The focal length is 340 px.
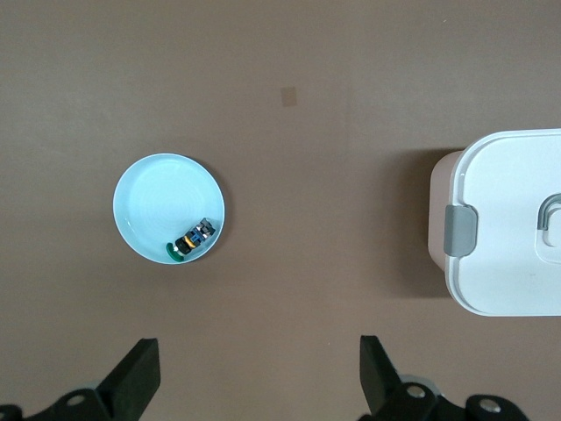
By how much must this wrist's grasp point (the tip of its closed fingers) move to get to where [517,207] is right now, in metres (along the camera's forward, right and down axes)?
(0.253, 0.300, -0.071)

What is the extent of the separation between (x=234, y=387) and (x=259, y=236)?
292 mm

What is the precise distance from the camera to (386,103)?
0.537m

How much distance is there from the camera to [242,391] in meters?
0.629

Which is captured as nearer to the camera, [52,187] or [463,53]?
[463,53]

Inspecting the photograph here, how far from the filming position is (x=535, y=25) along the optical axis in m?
0.514

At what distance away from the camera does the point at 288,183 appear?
56.2 cm

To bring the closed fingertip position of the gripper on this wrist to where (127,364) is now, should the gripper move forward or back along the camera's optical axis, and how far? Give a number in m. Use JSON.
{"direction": "back", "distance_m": 0.040}

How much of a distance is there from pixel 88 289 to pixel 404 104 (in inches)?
24.59

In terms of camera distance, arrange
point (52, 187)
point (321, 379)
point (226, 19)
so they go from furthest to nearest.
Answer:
point (321, 379) > point (52, 187) > point (226, 19)

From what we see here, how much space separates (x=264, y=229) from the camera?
1.889 feet

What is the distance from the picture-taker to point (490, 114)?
53.7 centimetres

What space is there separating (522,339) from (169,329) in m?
0.633

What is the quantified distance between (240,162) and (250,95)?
0.354 ft

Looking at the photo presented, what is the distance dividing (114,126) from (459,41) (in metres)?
0.563

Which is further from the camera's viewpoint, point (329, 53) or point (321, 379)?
point (321, 379)

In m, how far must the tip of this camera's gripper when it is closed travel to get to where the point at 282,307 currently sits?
0.446

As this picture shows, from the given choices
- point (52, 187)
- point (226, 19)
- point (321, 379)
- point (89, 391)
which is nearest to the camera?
point (89, 391)

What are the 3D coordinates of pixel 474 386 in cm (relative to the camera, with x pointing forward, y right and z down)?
(61.7, 35.0, 31.6)

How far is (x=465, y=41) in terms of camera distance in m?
0.520

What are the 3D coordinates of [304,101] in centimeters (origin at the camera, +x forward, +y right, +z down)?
(53.9, 3.3, -17.9)

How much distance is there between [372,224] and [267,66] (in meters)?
0.307

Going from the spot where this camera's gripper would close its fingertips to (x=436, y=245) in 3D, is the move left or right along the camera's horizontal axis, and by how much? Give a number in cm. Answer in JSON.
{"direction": "right", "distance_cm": 23.2}

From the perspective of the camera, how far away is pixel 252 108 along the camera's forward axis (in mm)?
542

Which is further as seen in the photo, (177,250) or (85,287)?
(85,287)

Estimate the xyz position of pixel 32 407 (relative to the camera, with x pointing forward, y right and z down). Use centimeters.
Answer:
(64.1, -47.6, 36.7)

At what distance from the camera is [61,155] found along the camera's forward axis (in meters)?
0.560
